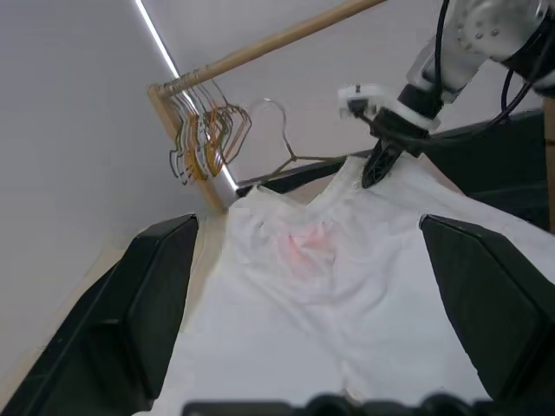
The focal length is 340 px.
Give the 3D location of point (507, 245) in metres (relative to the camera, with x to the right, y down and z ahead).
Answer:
(0.053, 0.009, 0.077)

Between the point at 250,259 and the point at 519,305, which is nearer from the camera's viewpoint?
the point at 519,305

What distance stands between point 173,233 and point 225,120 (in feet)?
2.543

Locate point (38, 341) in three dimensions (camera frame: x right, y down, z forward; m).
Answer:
(-0.425, 0.237, 0.597)

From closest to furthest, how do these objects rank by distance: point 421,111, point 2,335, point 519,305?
point 519,305 → point 421,111 → point 2,335

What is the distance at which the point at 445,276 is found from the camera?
9.4cm

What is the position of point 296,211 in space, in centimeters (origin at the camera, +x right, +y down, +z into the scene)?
(3.7, 0.4, 64.7)

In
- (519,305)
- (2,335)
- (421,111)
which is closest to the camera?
(519,305)

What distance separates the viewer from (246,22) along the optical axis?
2.991 feet

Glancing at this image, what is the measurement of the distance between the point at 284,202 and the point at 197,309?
27.0 cm

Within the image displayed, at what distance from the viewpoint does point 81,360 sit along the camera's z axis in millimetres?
61

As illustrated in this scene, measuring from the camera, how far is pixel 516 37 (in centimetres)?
29.6

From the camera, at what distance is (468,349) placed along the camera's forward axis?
0.082 metres

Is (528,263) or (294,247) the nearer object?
(528,263)

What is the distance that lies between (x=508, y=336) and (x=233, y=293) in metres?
0.491

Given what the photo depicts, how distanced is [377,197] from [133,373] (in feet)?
1.708

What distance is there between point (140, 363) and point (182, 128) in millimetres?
737

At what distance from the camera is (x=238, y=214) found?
0.745 meters

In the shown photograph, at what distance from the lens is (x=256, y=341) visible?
0.425 meters

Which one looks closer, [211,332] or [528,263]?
[528,263]

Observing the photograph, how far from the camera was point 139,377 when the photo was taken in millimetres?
70

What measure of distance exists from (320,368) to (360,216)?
264 millimetres

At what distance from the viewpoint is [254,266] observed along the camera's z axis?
1.872 feet
